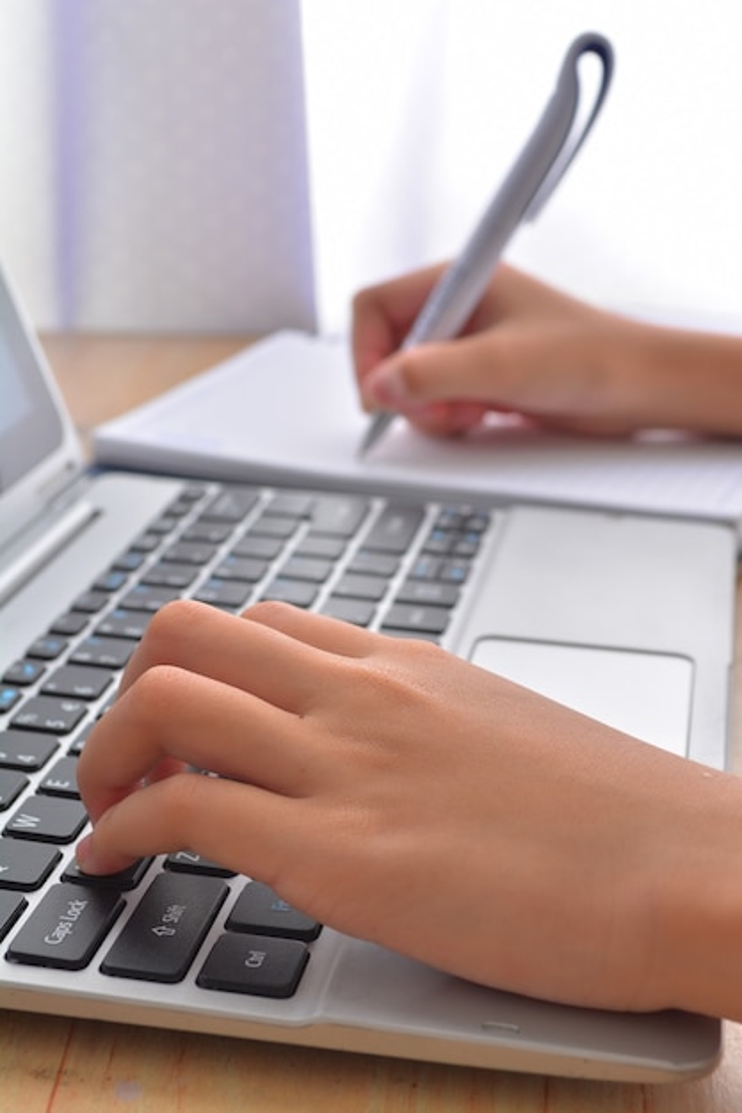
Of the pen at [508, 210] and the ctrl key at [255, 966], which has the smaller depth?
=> ctrl key
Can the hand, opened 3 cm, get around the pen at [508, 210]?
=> Yes
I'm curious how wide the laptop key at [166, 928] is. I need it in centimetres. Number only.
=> 1.2
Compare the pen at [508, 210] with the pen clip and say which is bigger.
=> pen
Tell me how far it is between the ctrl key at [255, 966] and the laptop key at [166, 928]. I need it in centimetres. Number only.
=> 1.7
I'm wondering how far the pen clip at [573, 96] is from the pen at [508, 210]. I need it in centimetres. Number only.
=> 3.5
